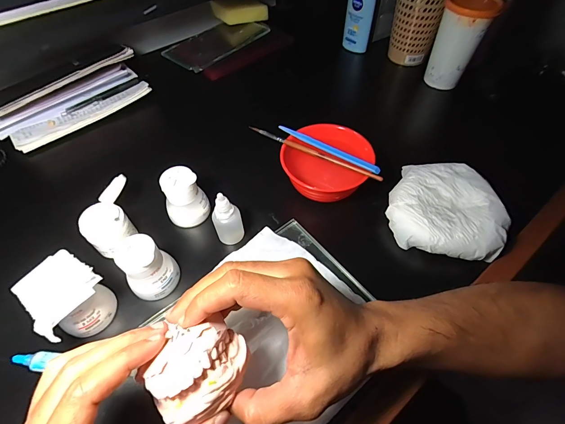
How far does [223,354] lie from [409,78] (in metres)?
0.592

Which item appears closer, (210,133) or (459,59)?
(459,59)

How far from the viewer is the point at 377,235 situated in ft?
1.305

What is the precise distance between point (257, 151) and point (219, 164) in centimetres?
7.8

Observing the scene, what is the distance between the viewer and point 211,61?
57.1cm

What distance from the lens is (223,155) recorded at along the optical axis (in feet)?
1.941

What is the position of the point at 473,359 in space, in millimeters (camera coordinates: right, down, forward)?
(147, 113, 240)

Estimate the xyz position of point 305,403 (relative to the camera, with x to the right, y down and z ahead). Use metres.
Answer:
(0.014, 0.117, 0.191)

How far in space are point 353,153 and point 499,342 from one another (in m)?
0.241

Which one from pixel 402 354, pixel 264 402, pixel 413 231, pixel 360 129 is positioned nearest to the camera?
pixel 264 402

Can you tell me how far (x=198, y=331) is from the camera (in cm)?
19.8

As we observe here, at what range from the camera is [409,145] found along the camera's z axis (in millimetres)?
677

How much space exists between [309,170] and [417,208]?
0.450ft

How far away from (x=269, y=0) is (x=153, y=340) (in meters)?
0.775

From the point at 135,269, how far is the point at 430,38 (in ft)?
1.857

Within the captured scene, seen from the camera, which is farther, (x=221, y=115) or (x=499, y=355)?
(x=221, y=115)

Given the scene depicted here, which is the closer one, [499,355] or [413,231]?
[499,355]

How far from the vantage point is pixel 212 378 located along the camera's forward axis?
0.631ft

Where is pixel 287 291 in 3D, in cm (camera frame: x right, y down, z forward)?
(0.3, 4.9, 19.3)

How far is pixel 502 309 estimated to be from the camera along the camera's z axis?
251 millimetres

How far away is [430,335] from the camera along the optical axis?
0.749 feet

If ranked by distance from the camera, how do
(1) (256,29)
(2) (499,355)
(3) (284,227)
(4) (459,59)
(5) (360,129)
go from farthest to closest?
1. (5) (360,129)
2. (1) (256,29)
3. (4) (459,59)
4. (3) (284,227)
5. (2) (499,355)

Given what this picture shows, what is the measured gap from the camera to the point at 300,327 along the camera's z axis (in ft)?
0.639
